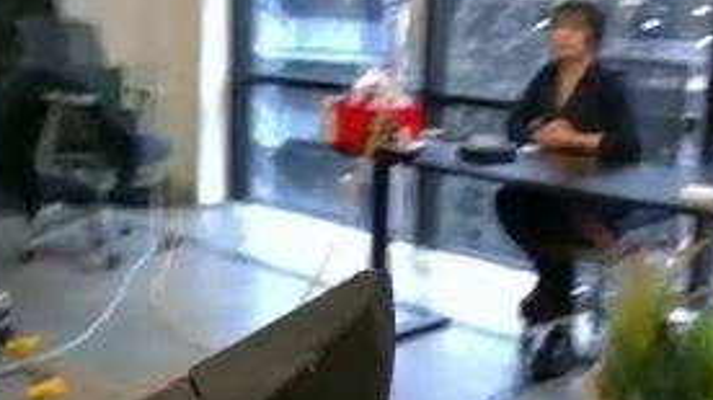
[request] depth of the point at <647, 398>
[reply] Around 34.8 cm.
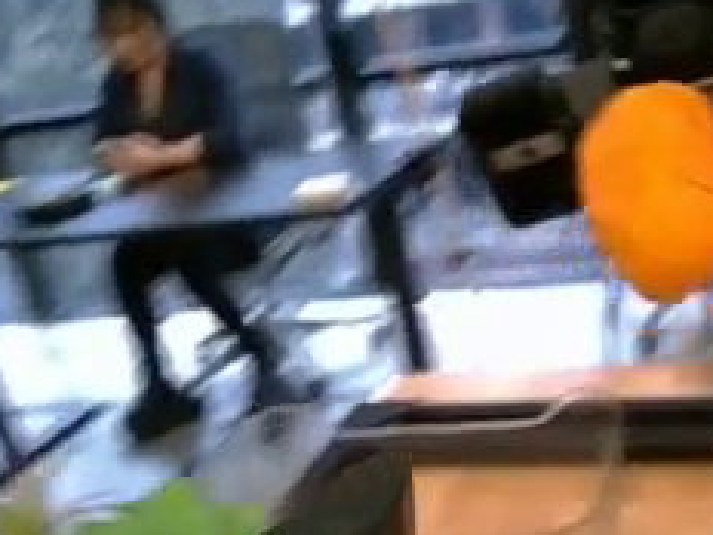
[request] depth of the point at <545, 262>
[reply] Around 295.3 cm.
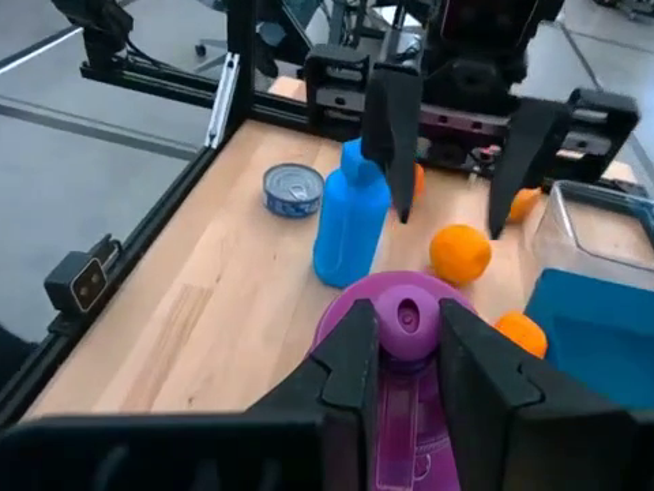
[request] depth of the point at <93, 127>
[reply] Around 210.7 cm.
